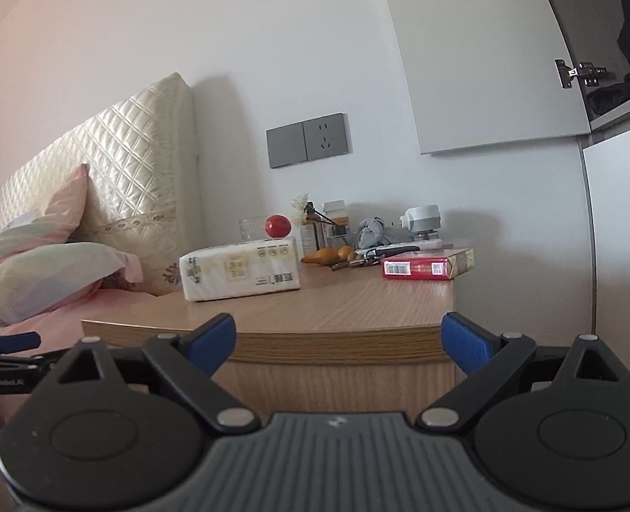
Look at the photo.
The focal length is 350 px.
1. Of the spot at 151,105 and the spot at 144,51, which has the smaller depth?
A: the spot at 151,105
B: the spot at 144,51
A
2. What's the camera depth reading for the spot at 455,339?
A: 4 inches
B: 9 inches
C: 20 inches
A
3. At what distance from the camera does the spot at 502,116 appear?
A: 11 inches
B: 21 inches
B
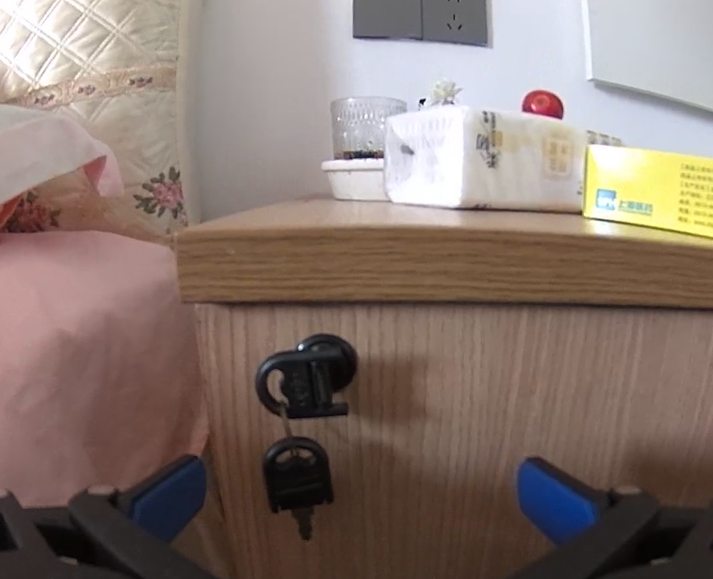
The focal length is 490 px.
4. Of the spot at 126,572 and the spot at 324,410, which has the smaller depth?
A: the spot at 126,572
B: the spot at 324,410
A
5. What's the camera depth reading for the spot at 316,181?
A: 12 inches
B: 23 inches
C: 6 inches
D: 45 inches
B
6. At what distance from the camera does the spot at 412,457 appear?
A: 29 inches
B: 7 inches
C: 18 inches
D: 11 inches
B
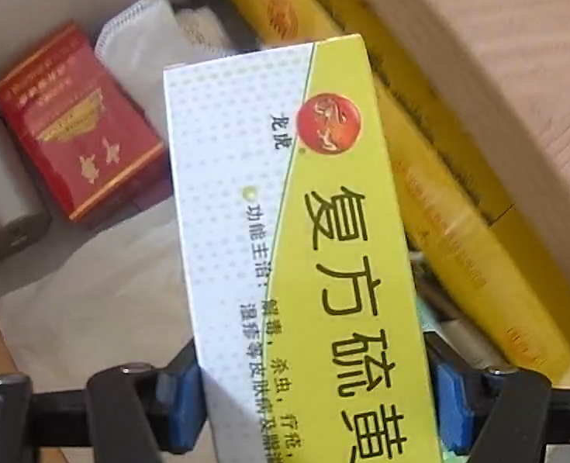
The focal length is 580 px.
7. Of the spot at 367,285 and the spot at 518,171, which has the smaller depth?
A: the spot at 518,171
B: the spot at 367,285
B
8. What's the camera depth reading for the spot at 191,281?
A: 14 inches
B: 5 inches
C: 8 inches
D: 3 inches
B
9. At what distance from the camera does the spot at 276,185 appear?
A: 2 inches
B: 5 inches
B
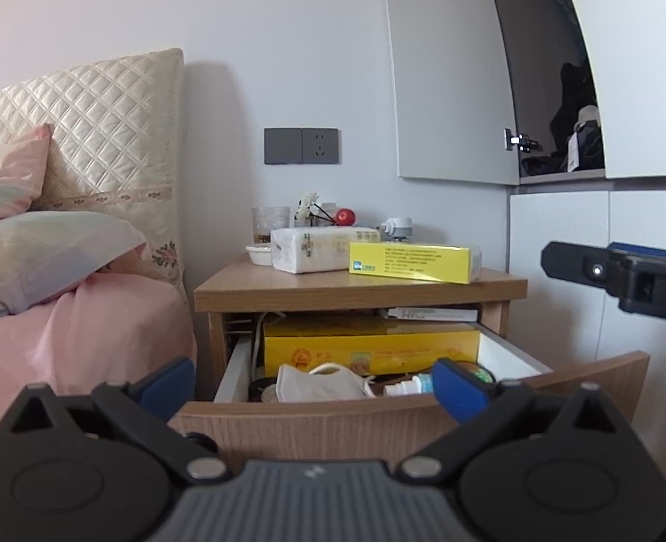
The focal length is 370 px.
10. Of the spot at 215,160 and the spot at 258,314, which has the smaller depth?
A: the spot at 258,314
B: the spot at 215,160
A
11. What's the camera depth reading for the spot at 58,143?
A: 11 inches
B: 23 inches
B
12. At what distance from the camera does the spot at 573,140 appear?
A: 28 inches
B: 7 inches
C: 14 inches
A
